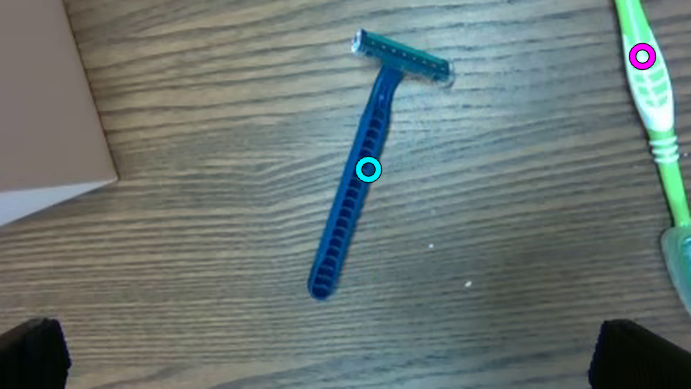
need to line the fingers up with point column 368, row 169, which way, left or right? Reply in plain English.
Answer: Point column 368, row 169 is positioned to the gripper's right.
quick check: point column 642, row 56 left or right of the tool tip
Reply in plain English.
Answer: The side of the gripper that point column 642, row 56 is on is the right.
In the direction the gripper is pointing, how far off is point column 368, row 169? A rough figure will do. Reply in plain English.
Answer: Along the gripper's pointing direction, point column 368, row 169 lies ahead of the fingertips by 6 inches.
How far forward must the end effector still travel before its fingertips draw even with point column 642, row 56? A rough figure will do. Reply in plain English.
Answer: The forward offset of point column 642, row 56 from the gripper's fingertips along the approach axis is 5 inches.
